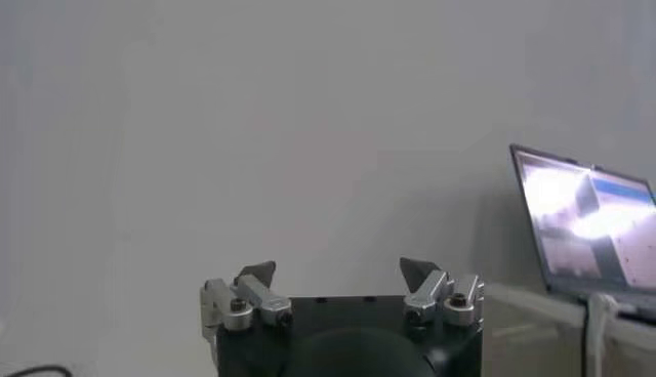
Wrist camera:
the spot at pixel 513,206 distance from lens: 72.9cm
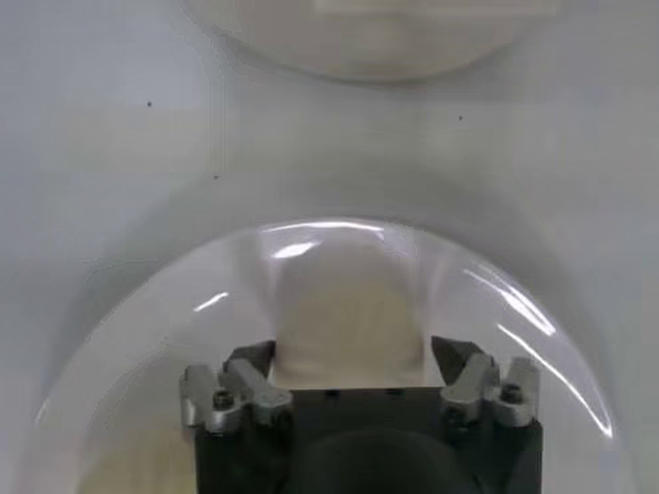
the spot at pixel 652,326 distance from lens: 25.9cm
